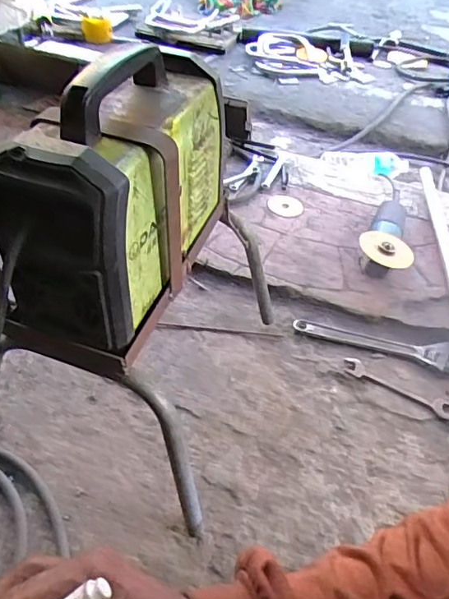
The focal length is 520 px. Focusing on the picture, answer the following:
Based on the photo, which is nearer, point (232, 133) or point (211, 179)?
point (211, 179)

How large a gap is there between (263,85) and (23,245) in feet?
4.974

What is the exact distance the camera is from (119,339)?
51.1 centimetres

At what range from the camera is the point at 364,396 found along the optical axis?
817mm

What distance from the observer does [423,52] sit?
84.09 inches

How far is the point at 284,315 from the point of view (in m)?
0.918

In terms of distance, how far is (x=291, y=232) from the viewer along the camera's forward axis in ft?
3.478

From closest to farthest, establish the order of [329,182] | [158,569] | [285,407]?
1. [158,569]
2. [285,407]
3. [329,182]

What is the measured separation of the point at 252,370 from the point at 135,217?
435mm

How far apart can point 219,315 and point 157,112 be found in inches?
18.40

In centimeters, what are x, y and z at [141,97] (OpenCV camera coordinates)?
(-8.1, -19.9, 50.3)

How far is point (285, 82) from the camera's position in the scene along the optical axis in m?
1.781

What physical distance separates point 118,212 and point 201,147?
0.175m

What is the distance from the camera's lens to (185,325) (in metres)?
0.879

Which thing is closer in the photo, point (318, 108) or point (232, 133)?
point (232, 133)

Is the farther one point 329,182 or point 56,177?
point 329,182

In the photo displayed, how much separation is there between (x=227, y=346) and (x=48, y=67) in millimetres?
881

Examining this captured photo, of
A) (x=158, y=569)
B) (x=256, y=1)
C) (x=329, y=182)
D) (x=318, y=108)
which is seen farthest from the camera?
(x=256, y=1)

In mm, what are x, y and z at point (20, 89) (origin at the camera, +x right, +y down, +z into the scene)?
(-530, -548, 1324)

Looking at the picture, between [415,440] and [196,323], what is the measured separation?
15.07 inches

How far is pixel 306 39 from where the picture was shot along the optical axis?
76.93 inches

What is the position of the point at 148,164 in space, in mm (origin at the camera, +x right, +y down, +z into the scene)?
(-66, -118, 448)

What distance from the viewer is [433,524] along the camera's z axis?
0.325 meters
